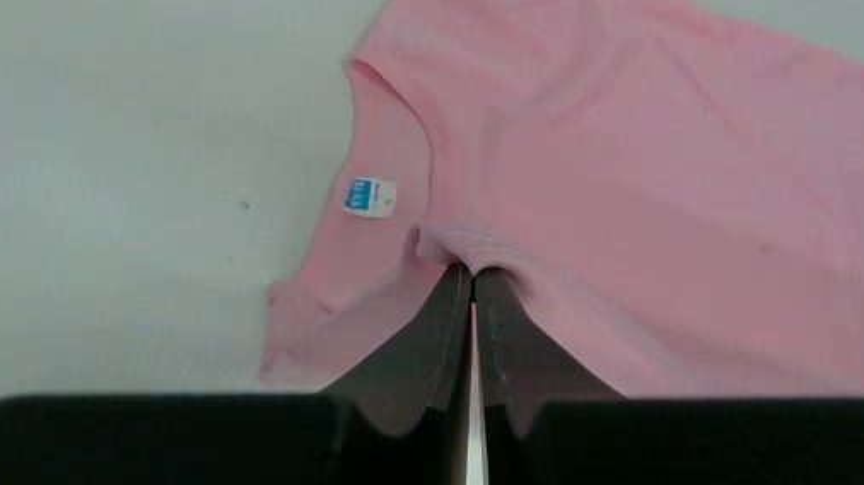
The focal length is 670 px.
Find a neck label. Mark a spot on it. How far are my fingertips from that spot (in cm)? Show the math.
Where the fingertips would meet: at (474, 275), depth ≈ 14.9 cm
Neck label: at (367, 193), depth ≈ 39.7 cm
Forward = object depth - fingertip depth = 39.7 - 14.9 = 24.8 cm
Right of the fingertips ≈ -6.6 cm
Down from the fingertips ≈ -2.0 cm
Total distance = √(forward² + right² + down²) = √(24.8² + (-6.6)² + (-2.0)²) = 25.7 cm
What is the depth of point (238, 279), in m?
0.366
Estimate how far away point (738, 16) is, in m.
0.509
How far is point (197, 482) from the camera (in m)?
0.030
